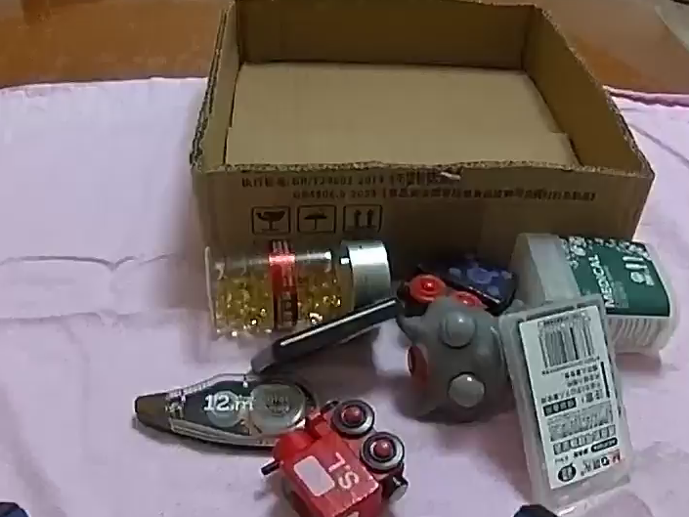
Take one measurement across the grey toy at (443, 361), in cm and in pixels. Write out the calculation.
Real size ≈ 4.4 cm
Endpoints: (411, 370), (501, 347)
Size in pixels = sqrt((501 - 411)^2 + (370 - 347)^2) = 93 px
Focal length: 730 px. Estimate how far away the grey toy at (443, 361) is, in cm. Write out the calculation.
Depth = focal length * real size / size in pixels = 730 * 4.4 / 93 = 34.5 cm
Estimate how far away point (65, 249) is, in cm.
42.9
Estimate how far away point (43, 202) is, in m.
0.462
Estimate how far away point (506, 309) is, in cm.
36.2
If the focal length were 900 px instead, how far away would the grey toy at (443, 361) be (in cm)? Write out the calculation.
Depth = focal length * real size / size in pixels = 900 * 4.4 / 93 = 42.6 cm
